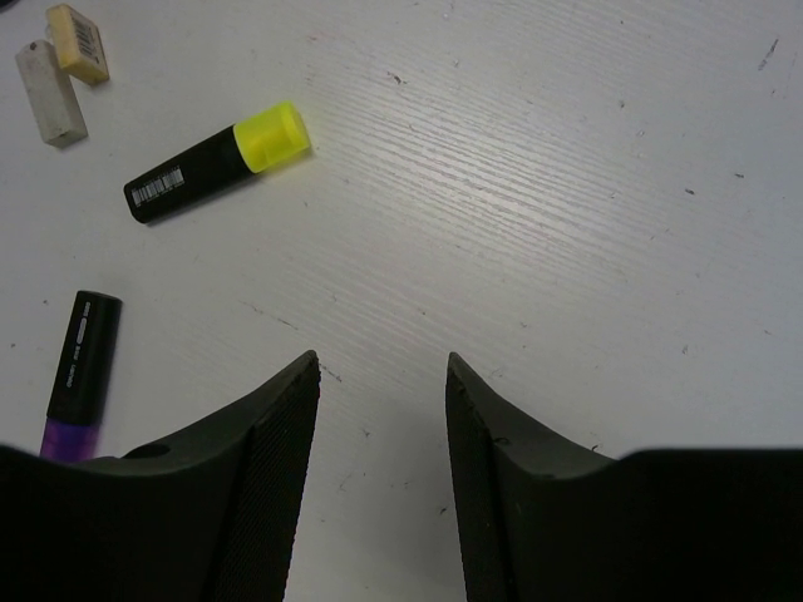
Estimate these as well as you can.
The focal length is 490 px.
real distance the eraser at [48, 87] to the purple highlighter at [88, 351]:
15 cm
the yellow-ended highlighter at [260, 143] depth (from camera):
24 cm
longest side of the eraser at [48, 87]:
6 cm
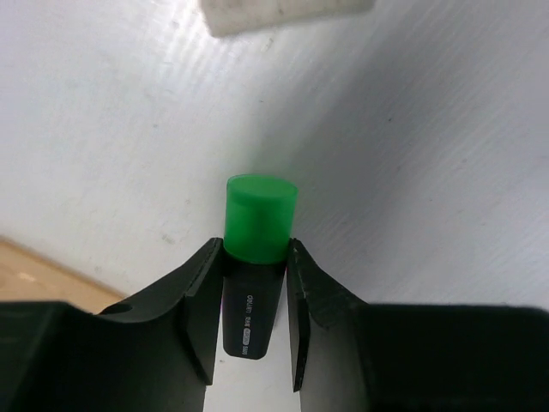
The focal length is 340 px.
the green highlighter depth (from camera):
12 cm
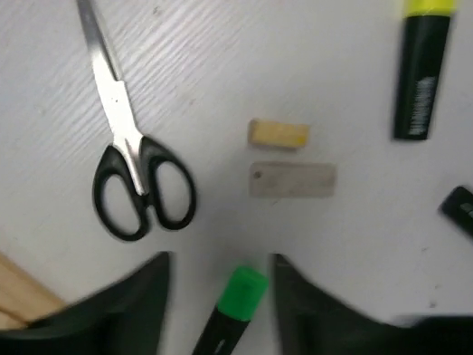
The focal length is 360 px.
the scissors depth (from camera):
22 cm
